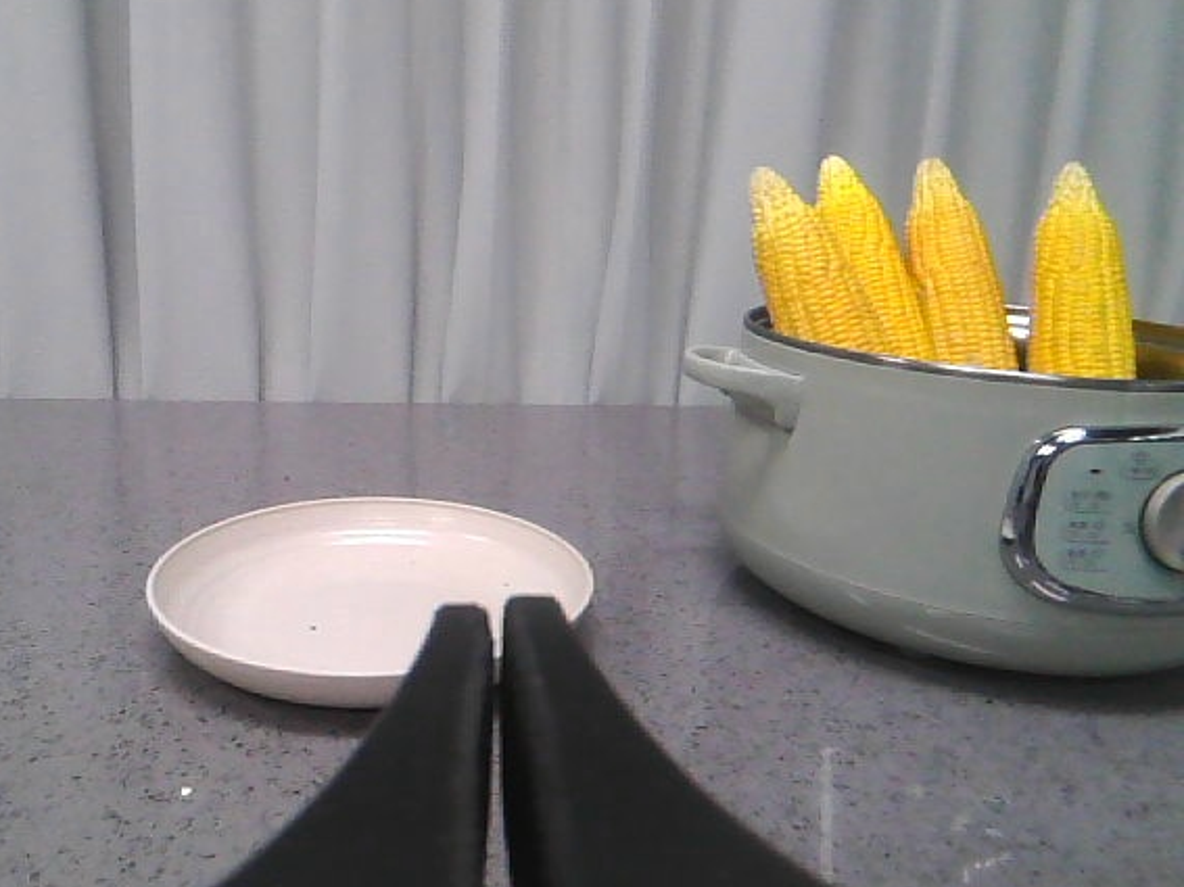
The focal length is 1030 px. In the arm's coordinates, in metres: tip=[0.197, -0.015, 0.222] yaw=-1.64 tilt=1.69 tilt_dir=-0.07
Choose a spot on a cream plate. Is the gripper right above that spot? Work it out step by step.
Cream plate: at (372, 589)
Where the gripper would land: below the image
Error right in the image: about -0.046 m
Error up in the image: about 0.348 m
Image right, in the arm's axes = (cos(yaw), sin(yaw)) = (cos(-1.64), sin(-1.64)) = (-0.069, -0.998)
Image up, in the arm's axes = (-sin(yaw), cos(yaw)) = (0.998, -0.069)
Move = error right * image right + error up * image up = -0.046 * (-0.069, -0.998) + 0.348 * (0.998, -0.069) = (0.350, 0.022) m
Target = tip + move = (0.197, -0.015) + (0.350, 0.022) = (0.547, 0.007) m
Distance to move = sqrt(0.350^2 + 0.022^2) = 0.351 m
Lined up (within 0.02 m)? 0.351 >= 0.02, so no
